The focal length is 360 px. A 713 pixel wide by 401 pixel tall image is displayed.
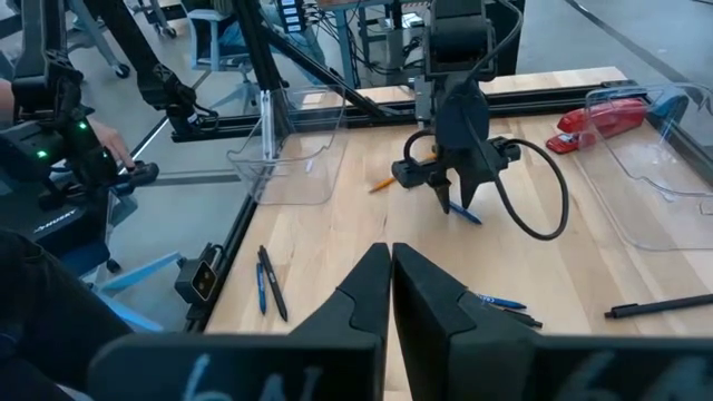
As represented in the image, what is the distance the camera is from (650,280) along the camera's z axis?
0.436 meters

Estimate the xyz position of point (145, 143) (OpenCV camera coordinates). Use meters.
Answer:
(-1.535, -0.407, 2.634)

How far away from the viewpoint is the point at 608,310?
416 mm

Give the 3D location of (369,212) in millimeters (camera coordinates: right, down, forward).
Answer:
(23, 22, 596)

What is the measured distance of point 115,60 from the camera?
145.47 inches

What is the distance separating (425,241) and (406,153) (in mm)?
132

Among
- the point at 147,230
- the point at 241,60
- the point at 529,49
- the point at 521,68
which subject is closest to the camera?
the point at 147,230

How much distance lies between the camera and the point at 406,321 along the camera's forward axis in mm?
89

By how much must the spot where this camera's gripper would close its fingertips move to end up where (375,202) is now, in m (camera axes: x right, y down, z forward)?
(0.024, -0.013, 0.503)

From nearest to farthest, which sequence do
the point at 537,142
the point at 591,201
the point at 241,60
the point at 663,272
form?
the point at 663,272
the point at 591,201
the point at 537,142
the point at 241,60

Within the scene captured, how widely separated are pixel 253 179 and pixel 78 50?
520.6cm

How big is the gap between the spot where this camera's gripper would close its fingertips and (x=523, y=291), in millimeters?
407

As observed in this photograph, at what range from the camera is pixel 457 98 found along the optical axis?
38.5cm

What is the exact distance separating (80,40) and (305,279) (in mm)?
4587

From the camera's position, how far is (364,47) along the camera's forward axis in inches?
108.84

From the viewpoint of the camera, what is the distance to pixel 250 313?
0.486 meters

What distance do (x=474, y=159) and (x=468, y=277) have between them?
0.154 metres

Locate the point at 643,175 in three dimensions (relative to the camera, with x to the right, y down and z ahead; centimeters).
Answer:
(45.3, -3.7, 56.5)

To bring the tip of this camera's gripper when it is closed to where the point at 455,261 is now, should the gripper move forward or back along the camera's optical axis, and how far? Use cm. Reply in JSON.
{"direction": "forward", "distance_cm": 39.0}

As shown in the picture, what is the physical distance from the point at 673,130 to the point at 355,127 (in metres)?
0.572

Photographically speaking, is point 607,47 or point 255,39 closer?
point 255,39

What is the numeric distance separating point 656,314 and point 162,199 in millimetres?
2188

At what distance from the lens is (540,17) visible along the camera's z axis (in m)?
3.288

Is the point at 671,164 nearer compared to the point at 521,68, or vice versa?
the point at 671,164

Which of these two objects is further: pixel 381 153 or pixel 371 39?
pixel 371 39

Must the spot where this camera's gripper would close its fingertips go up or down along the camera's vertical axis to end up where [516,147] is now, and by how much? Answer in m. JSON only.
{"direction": "up", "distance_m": 0.092}

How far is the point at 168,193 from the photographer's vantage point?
2088mm
